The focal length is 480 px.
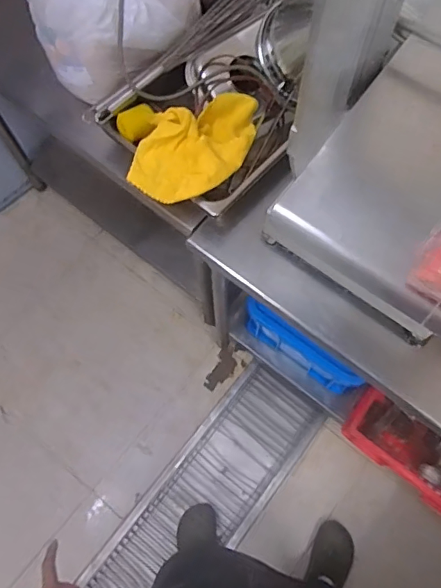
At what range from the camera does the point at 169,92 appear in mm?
934

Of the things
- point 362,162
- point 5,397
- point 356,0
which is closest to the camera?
point 356,0

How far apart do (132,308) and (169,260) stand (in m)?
0.237

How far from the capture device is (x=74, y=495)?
1.597 meters

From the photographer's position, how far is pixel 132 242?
179.1 centimetres

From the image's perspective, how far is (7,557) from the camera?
1557mm

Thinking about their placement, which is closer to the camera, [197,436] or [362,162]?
[362,162]

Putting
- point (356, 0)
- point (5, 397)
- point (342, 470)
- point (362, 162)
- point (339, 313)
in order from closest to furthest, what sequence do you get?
1. point (356, 0)
2. point (362, 162)
3. point (339, 313)
4. point (342, 470)
5. point (5, 397)

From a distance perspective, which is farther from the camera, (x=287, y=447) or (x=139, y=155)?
(x=287, y=447)

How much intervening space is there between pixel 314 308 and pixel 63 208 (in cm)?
142.4

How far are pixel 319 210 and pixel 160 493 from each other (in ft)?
4.407

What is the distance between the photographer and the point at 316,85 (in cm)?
54.9

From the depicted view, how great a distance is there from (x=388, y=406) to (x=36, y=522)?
117.2 centimetres

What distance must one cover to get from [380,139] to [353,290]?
355mm

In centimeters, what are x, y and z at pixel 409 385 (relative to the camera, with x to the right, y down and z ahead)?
(32.5, 15.7, 81.9)

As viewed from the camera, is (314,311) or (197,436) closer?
(314,311)

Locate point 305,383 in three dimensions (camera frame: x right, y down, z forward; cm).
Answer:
(25.8, 27.1, 145.3)

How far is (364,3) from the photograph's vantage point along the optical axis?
43.6cm

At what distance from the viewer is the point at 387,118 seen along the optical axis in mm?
546

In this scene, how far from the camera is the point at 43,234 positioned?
6.414 feet

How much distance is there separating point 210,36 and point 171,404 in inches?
45.99

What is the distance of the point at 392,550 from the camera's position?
1.468m

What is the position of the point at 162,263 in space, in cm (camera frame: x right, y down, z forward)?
(-21.2, -11.1, 174.4)
